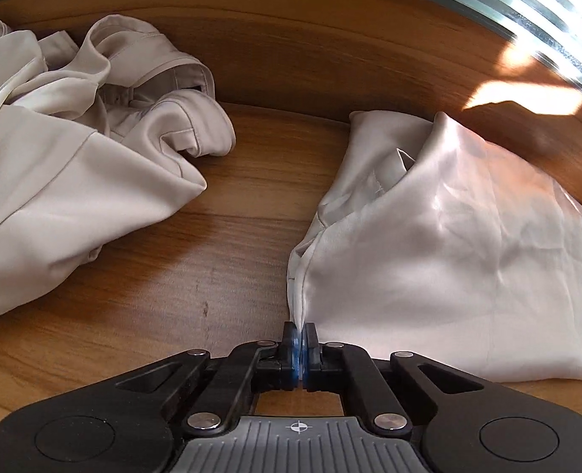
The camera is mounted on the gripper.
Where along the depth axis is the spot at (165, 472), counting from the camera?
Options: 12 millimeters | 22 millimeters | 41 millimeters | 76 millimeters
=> 41 millimeters
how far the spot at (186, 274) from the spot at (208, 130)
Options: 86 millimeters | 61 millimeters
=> 86 millimeters
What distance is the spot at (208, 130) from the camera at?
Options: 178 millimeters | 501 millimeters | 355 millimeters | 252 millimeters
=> 178 millimeters
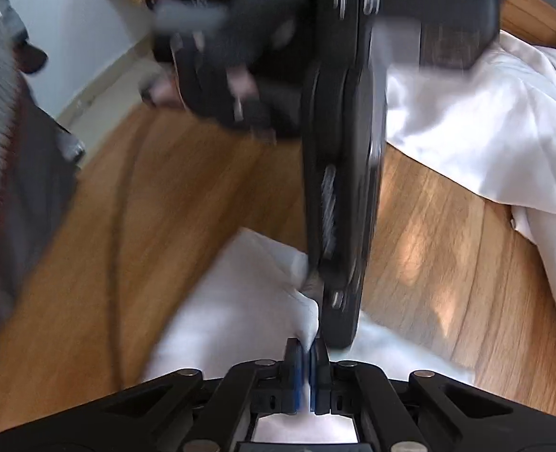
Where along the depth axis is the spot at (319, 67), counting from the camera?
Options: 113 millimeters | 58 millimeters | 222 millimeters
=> 113 millimeters
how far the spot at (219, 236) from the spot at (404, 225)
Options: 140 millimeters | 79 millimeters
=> 140 millimeters
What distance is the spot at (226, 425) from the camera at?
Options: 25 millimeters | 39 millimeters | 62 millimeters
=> 62 millimeters
